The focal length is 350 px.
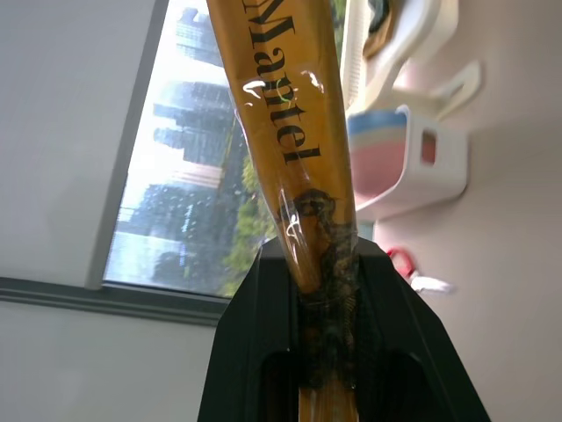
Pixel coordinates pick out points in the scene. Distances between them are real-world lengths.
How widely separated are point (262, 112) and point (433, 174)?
359mm

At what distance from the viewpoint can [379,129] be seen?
0.40 metres

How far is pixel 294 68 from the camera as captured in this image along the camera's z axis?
2.55 inches

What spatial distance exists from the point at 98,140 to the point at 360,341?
760 millimetres

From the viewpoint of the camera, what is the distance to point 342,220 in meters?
0.07

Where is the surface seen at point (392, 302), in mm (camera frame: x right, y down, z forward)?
(20, 17, 63)

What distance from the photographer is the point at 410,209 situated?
475mm

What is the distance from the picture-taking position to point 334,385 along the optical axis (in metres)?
0.07

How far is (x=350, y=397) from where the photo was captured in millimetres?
70

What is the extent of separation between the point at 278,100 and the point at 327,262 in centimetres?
3.3

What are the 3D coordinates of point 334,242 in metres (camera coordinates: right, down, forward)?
(0.010, 0.006, 0.067)

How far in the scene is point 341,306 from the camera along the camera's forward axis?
6.8cm

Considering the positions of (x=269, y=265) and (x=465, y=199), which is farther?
(x=465, y=199)

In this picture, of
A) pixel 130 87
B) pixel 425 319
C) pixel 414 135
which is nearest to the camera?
pixel 425 319

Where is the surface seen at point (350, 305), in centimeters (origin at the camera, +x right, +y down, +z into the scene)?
(1.4, 1.8, 6.8)

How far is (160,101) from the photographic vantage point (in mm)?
802

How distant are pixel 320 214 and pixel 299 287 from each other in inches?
0.59

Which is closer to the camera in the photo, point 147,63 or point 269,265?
point 269,265

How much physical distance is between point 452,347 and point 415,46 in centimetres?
42.2

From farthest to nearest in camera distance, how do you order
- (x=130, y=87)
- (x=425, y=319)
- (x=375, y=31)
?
1. (x=130, y=87)
2. (x=375, y=31)
3. (x=425, y=319)

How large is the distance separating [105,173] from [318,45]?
0.73 metres

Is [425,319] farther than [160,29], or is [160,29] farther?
[160,29]

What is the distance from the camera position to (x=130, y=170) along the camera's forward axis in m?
0.77
